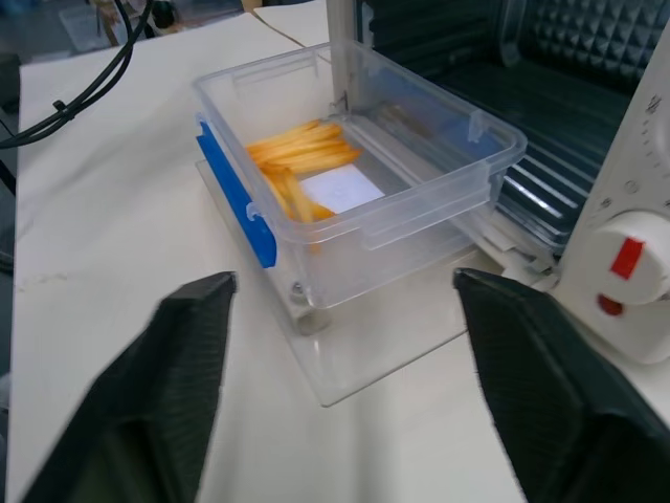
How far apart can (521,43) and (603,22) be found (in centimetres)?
7.3

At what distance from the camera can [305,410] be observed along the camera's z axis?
8.40 inches

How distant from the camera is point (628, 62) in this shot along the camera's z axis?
1.147ft

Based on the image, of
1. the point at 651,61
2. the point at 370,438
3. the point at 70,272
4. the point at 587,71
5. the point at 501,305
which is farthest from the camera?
the point at 587,71

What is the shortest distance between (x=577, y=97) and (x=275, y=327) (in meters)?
0.33

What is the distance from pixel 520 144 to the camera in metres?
0.21

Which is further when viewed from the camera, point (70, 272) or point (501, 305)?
point (70, 272)

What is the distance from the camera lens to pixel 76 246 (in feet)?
1.07

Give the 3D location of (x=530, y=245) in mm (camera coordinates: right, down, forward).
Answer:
(118, -2, 242)

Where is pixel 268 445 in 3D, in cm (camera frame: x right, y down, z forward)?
(-3.0, 9.7, 20.2)

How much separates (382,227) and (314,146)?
15.9cm

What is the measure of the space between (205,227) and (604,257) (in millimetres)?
264

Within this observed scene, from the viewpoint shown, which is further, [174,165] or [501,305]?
[174,165]

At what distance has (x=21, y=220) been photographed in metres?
0.36

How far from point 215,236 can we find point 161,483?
0.27 metres

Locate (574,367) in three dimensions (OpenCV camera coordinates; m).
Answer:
(0.036, 0.018, 0.061)

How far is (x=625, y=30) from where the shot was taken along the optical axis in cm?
34.5

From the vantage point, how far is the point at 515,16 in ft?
1.31

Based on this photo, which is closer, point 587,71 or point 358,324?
point 358,324

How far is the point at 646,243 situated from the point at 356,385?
0.15 metres

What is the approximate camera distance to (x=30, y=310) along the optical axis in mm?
282

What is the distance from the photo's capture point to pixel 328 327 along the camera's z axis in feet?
0.81

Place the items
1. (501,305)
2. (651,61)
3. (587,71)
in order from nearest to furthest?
(501,305) → (651,61) → (587,71)
